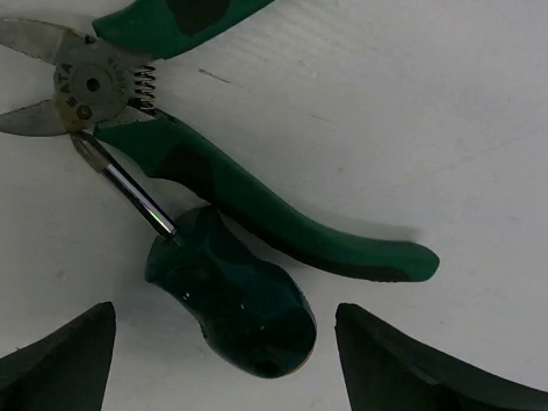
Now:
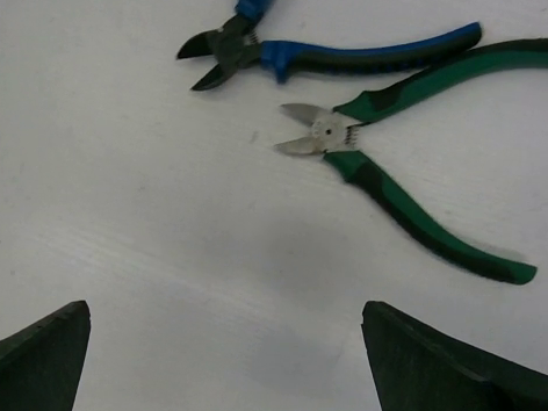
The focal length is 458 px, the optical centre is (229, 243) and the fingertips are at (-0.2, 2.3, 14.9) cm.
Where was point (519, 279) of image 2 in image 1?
[418, 276]
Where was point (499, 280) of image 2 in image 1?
[394, 281]
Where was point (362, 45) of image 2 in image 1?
out of view
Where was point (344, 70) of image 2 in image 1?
out of view
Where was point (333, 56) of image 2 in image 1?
out of view
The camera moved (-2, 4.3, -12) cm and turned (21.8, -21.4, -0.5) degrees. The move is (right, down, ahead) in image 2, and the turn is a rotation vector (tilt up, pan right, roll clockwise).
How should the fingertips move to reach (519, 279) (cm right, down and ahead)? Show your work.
Same point in image 1: (418, 276)
Lens distortion: small
Corrected for the turn = (418, 276) rotated by (-21.8, 21.4, 0.5) degrees = (717, 513)
Disparity in y = 513 - 279 = 234 px
Pixels from centre = 513 - 243 = 270 px
Depth = (focal length * move down - pixels from centre * move ahead) / disparity = (458 * 4.3 - 270 * (-12)) / 234 = (1969.4 - (-3240)) / 234 = 5209.4 / 234 = 22.3 cm
Right of the camera: about 14.3 cm
Down from the camera: about 1.8 cm
From the fingertips = (right, down, depth) - fingertips = (14.3, 1.8, 22.3) - (-0.2, 2.3, 14.9) = (14.5, -0.5, 7.4) cm
Is that point where the fingertips would close? no
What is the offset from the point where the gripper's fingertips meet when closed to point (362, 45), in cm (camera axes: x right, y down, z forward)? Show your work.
Same point in image 1: out of view, so can't triangulate
Depth by eye: about 24.1 cm
Right of the camera = (x - centre x) * depth / focal length = (362 - 229) * 24.1 / 458 = 7.0 cm
Down from the camera = (y - centre y) * depth / focal length = (45 - 243) * 24.1 / 458 = -10.4 cm
From the fingertips = (right, down, depth) - fingertips = (7.0, -10.4, 24.1) - (-0.2, 2.3, 14.9) = (7.2, -12.7, 9.2) cm
Is that point where the fingertips would close? no
